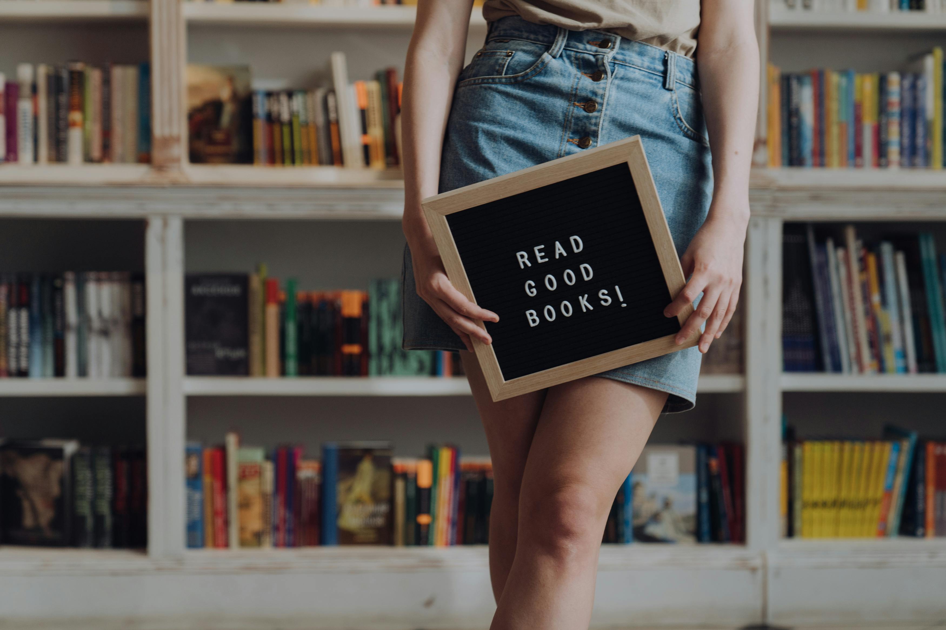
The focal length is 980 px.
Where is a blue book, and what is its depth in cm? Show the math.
Position in the image: (906, 470)
Opposite edges: (896, 535), (903, 429)
Size in the image = √((903 − 896)² + (535 − 429)²) = 106 px
True size ≈ 21.3 cm
Distance = focal length × true size / size in the image = 980 × 21.3 / 106 = 196.9 cm
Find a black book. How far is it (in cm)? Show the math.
Position in the image: (138, 326)
Opposite edges: (137, 273), (139, 377)
Size in the image = √((139 − 137)² + (377 − 273)²) = 104 px
True size ≈ 20.7 cm
Distance = focal length × true size / size in the image = 980 × 20.7 / 104 = 195.1 cm
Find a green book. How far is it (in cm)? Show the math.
Position in the image: (290, 330)
Opposite edges: (289, 278), (291, 375)
Size in the image = √((291 − 289)² + (375 − 278)²) = 97 px
True size ≈ 19.6 cm
Distance = focal length × true size / size in the image = 980 × 19.6 / 97 = 198.0 cm
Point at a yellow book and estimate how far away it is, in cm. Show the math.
Position in the image: (938, 110)
Opposite edges: (936, 167), (938, 46)
Size in the image = √((938 − 936)² + (167 − 46)²) = 121 px
True size ≈ 24.7 cm
Distance = focal length × true size / size in the image = 980 × 24.7 / 121 = 200.0 cm
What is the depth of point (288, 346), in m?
1.97
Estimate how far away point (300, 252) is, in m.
2.22
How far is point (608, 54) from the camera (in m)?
1.19
